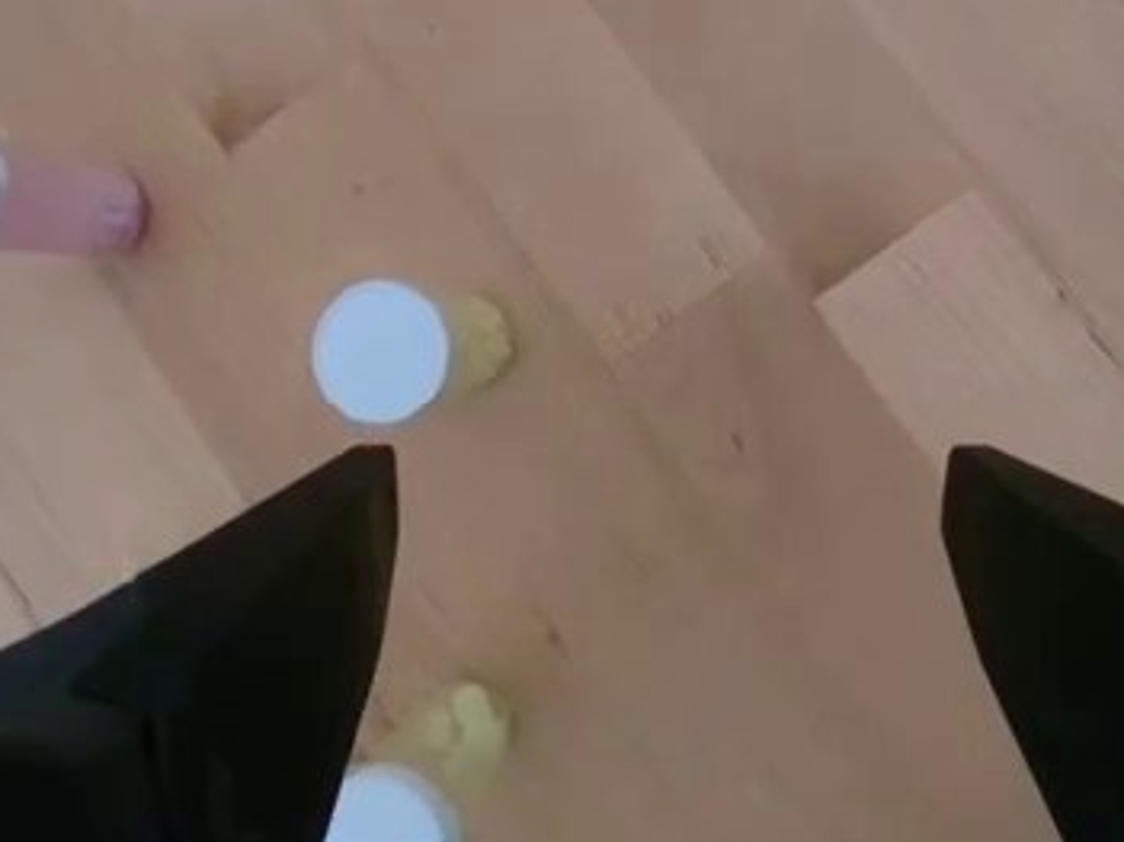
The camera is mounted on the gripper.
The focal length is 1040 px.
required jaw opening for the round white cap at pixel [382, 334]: 26 millimeters
